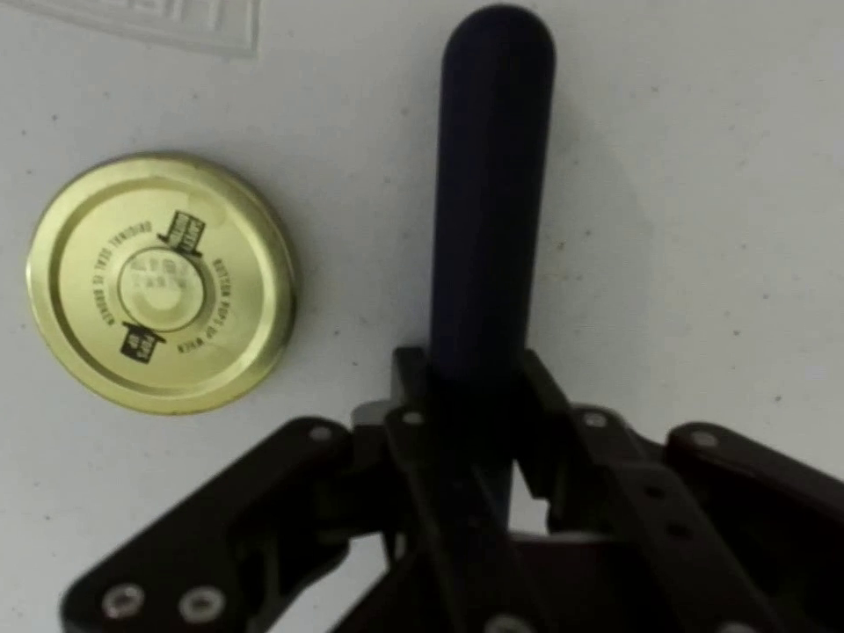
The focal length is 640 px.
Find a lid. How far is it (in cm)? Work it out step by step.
Location: (162, 291)
Edges: (27, 284), (294, 284)
Span in the image = 294 - 27 = 267 px
Real span: about 6.5 cm
Depth = focal length * real span / span in the image = 640 * 6.5 / 267 = 15.6 cm
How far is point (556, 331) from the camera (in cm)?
17.0
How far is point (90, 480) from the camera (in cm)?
18.2
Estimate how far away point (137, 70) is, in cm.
15.3
